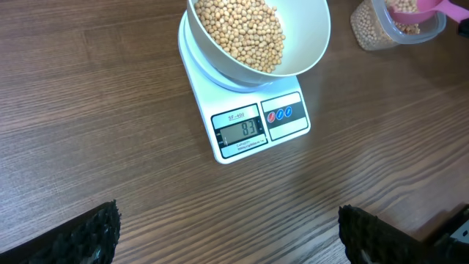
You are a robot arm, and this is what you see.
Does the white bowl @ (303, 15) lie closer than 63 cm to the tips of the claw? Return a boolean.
true

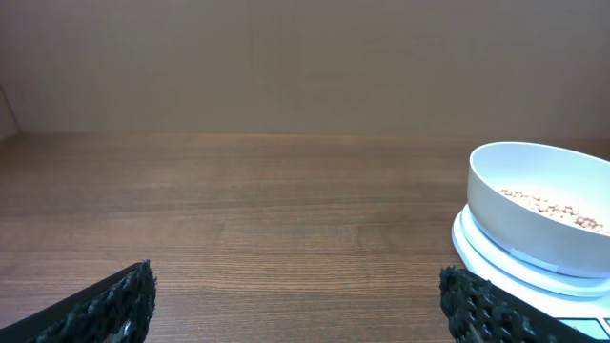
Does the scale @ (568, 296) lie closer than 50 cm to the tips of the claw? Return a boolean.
true

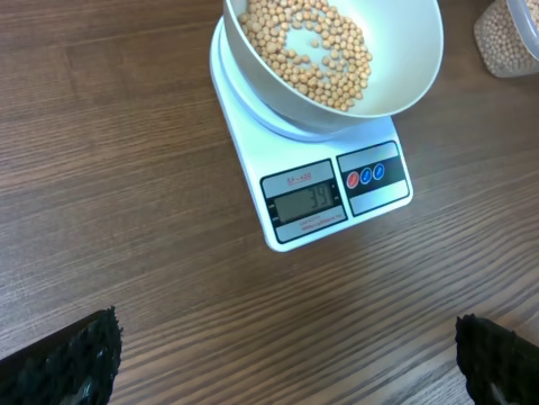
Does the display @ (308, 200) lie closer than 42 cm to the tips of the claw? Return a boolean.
true

